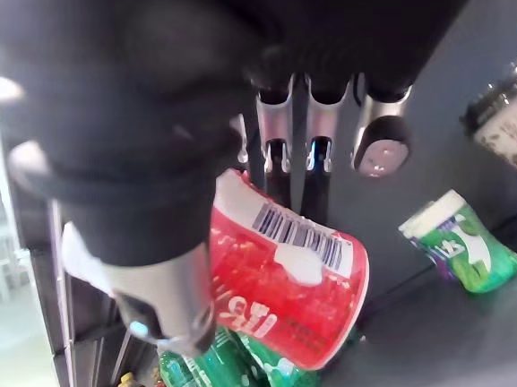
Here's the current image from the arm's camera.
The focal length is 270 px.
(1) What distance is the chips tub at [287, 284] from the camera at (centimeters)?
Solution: 10.5 centimeters or so.
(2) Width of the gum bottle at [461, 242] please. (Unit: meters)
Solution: The gum bottle at [461, 242]: about 0.064 meters.
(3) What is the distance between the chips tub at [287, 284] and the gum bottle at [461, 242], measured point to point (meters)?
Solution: 0.257 meters
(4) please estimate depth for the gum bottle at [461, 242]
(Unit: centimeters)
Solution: Approximately 28.2 centimeters.
